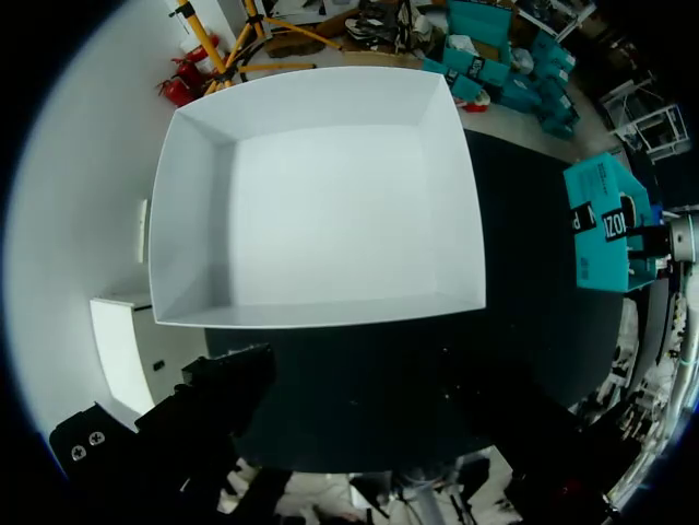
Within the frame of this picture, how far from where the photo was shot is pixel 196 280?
29.5 centimetres

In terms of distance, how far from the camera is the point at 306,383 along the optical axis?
34.3 centimetres

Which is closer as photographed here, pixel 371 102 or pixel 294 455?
pixel 371 102

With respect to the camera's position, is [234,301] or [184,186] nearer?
[184,186]

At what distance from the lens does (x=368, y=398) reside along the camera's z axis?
34.6cm

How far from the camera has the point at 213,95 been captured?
202 mm

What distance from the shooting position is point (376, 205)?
342mm

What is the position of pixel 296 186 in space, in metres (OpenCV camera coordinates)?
(-0.093, -0.130, 0.337)

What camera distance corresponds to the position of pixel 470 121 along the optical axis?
1098mm

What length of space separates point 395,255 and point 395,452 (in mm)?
384

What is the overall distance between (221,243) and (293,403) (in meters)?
0.298

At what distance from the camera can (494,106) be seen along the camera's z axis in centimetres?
109.6

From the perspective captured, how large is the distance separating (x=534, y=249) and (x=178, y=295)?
2.003 feet

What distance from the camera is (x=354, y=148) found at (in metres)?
0.339

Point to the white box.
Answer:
(317, 311)

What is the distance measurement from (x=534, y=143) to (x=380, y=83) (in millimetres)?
1663

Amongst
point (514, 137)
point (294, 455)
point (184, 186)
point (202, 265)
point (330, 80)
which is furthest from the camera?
point (514, 137)

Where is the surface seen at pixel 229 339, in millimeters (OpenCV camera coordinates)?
(-215, 120, 340)
